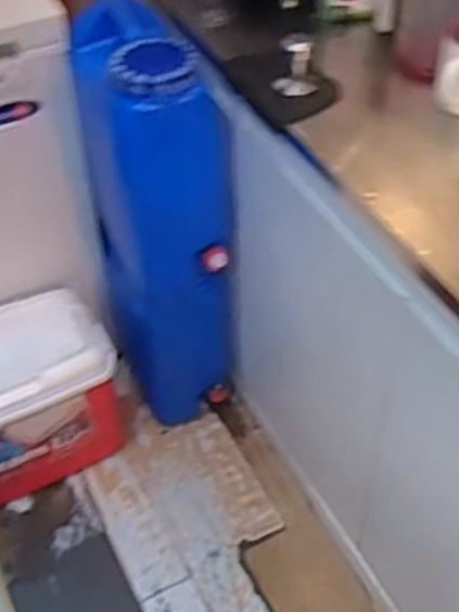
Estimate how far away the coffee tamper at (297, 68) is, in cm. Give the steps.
Endpoints: (294, 33), (294, 97)
Real size ≈ 8.7 cm
Apparent size = 97 - 33 = 64 px
Focal length ≈ 810 px
Depth = focal length * real size / apparent size = 810 * 8.7 / 64 = 110.1 cm
